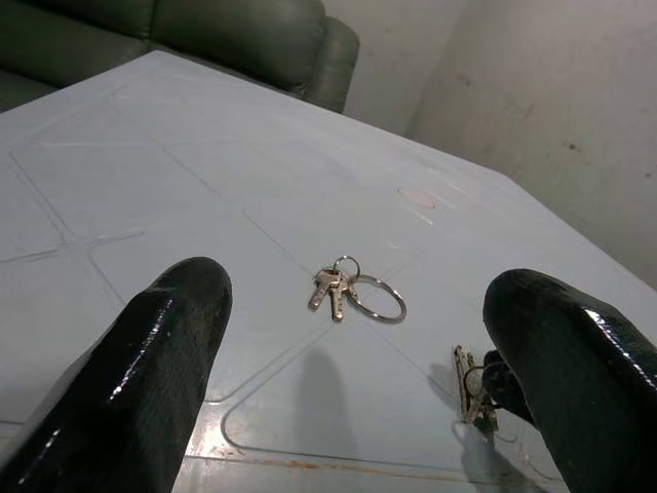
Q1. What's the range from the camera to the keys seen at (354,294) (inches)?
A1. Approximately 9.9 inches.

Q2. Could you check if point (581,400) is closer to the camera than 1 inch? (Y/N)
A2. N.

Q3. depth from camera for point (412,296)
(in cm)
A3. Approximately 28.3 centimetres.

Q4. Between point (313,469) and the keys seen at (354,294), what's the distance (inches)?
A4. Approximately 4.6 inches.

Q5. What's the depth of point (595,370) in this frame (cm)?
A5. Approximately 6.6 centimetres.

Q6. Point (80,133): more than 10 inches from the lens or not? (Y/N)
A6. Y.

